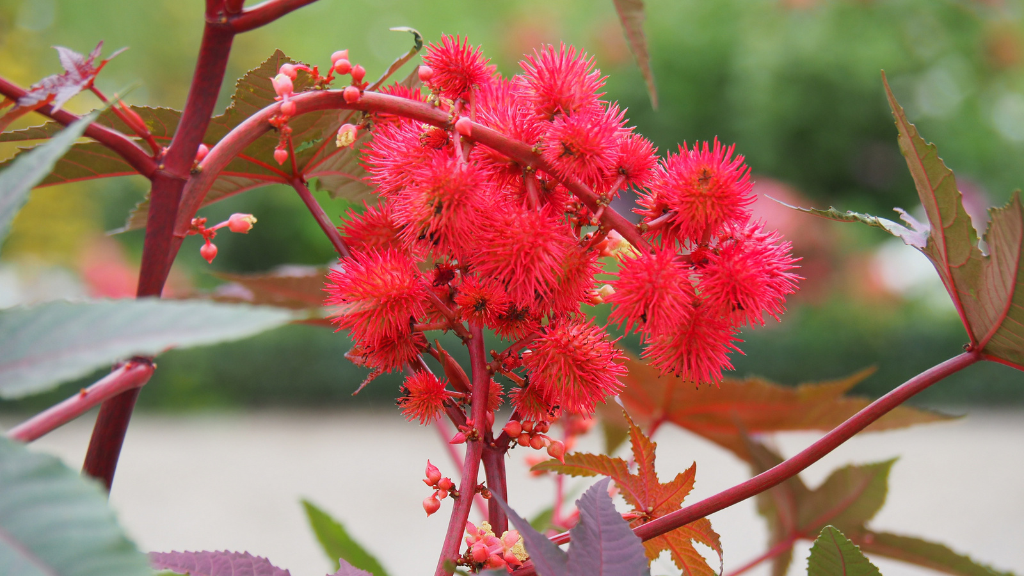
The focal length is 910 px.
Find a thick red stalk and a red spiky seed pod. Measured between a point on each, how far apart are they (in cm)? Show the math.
Thick red stalk: pixel (793, 461), depth ≈ 27.3 cm
Red spiky seed pod: pixel (575, 366), depth ≈ 27.2 cm
Gap across the image ≈ 7.1 cm
Depth gap = 27.3 − 27.2 = 0.1 cm
Total distance = √(gap across the image² + depth gap²) = √(7.1² + 0.1²) = 7.1 cm
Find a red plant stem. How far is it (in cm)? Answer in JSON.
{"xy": [383, 107], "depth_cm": 25.3}
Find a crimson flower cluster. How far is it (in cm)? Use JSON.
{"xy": [544, 237], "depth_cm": 26.1}
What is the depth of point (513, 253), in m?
0.259
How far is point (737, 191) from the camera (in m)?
0.274
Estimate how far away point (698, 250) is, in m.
0.281
